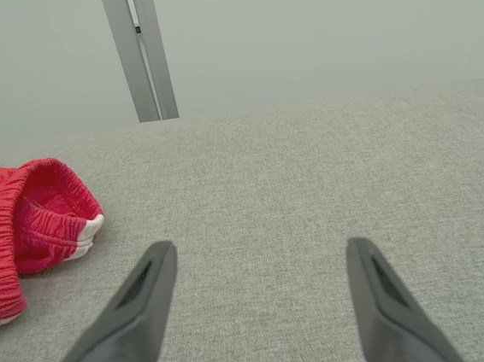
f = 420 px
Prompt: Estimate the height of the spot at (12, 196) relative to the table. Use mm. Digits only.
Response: 57

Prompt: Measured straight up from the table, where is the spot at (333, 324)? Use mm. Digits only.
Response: 0

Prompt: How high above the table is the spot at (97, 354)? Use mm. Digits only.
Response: 115

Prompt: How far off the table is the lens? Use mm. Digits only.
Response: 179

